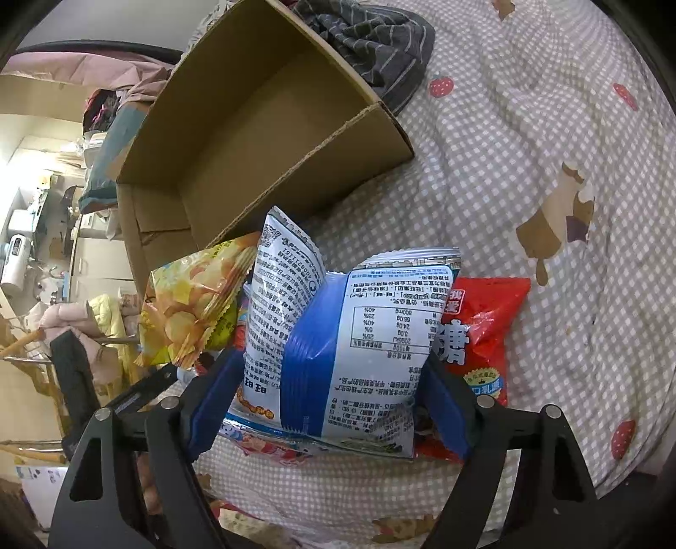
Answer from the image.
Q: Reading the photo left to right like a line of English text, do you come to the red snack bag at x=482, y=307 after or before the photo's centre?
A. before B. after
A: B
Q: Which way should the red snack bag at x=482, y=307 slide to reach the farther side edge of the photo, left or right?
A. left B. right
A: A
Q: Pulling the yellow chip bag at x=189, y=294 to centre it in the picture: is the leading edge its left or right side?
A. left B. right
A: B
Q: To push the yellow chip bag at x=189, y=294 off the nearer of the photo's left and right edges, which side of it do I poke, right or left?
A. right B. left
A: A
